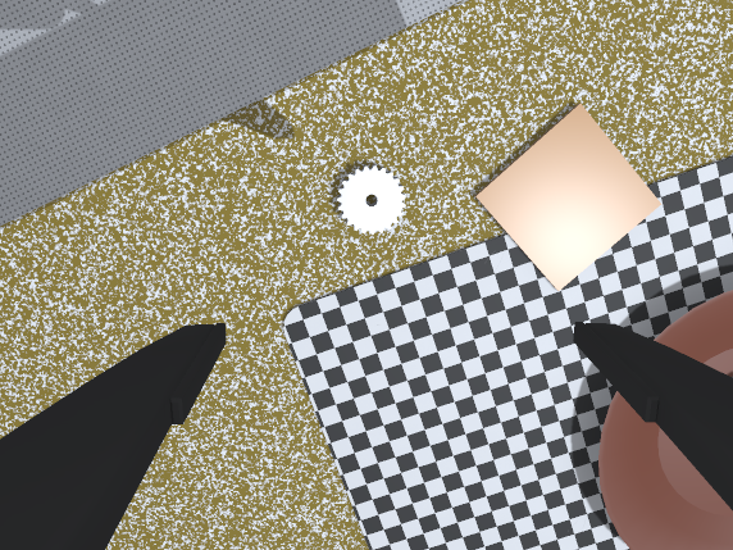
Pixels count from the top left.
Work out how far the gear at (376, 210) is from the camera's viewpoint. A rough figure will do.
~32 cm
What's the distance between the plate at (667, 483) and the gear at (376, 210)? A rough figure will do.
~23 cm
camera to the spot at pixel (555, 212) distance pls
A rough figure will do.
~33 cm
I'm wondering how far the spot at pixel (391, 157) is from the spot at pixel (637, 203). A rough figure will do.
~13 cm
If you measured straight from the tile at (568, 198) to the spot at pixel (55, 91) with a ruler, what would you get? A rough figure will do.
~109 cm
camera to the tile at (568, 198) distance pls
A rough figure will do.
~33 cm
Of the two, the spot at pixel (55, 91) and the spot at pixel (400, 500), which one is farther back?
the spot at pixel (55, 91)
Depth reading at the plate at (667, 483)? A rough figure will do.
~37 cm
